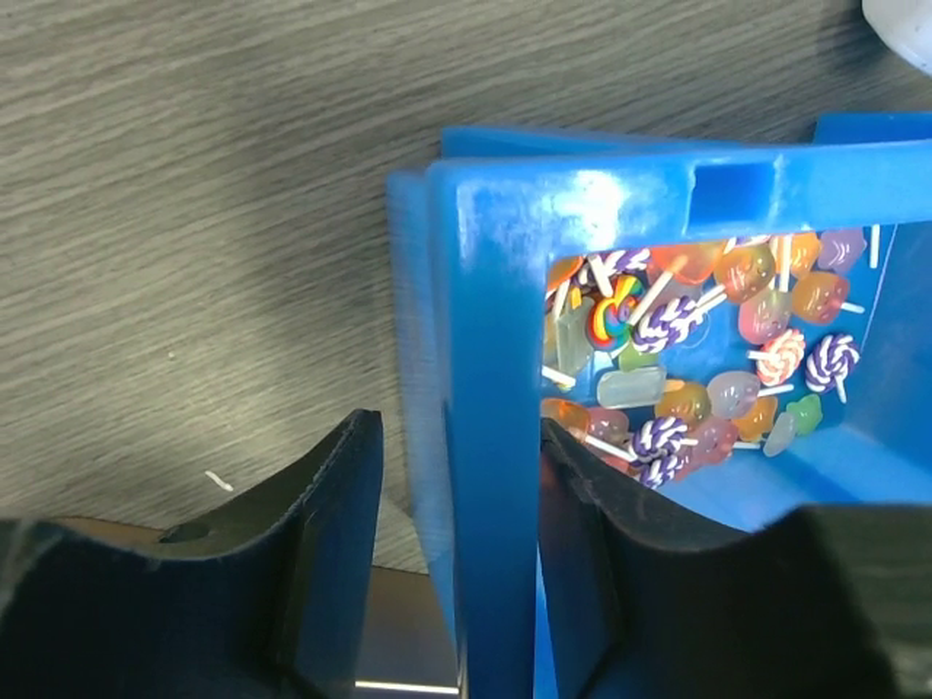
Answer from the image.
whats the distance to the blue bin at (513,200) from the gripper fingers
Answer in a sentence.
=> Right now, the blue bin at (513,200) is 8.5 cm from the gripper tips.
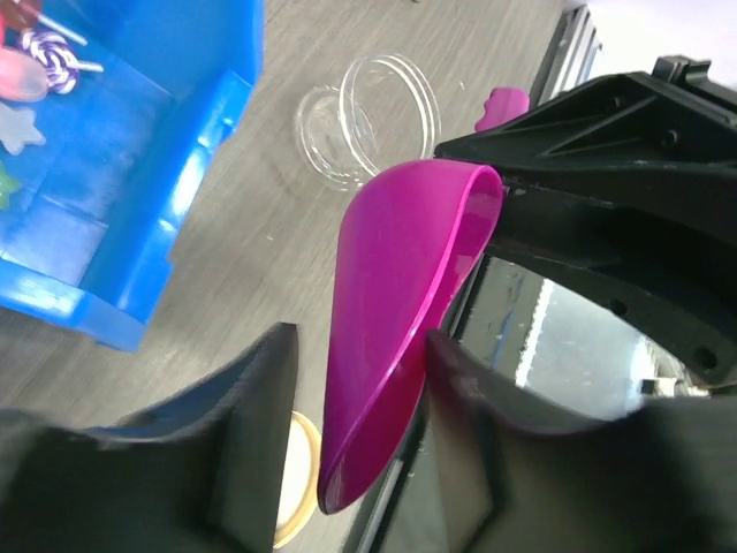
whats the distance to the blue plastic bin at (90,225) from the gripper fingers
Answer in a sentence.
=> Right now, the blue plastic bin at (90,225) is 15.6 cm from the gripper tips.
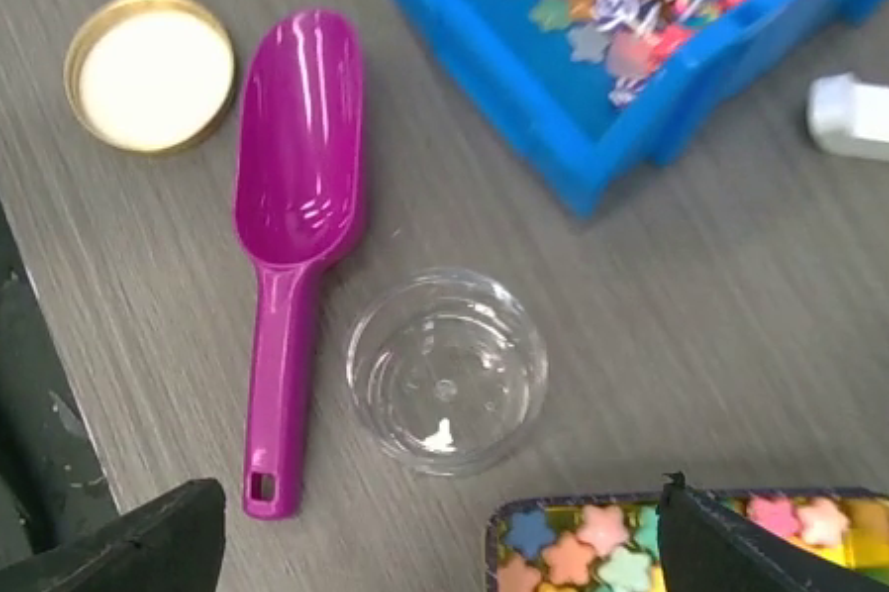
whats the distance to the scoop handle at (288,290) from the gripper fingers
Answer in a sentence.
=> Right now, the scoop handle at (288,290) is 21.3 cm from the gripper tips.
